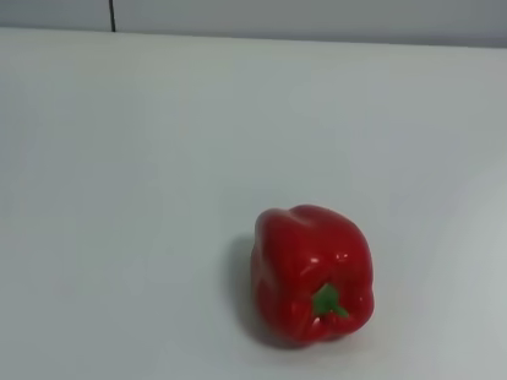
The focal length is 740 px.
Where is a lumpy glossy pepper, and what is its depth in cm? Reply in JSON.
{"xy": [315, 277], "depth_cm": 42.4}
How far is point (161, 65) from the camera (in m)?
0.645
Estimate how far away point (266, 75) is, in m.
0.638
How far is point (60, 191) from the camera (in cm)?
54.1
